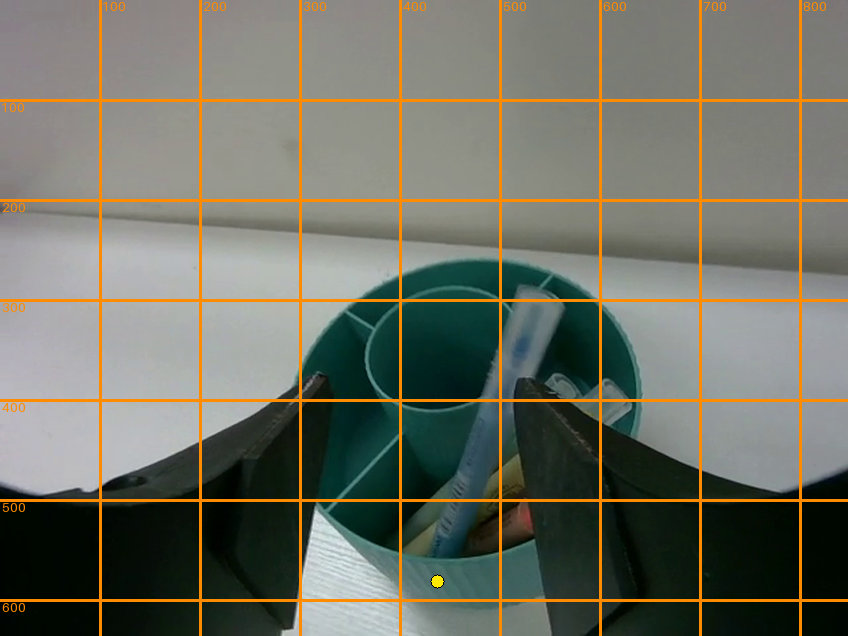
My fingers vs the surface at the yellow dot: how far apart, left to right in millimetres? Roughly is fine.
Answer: Right by 7 mm
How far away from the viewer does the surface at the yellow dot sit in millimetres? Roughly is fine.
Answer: About 190 mm
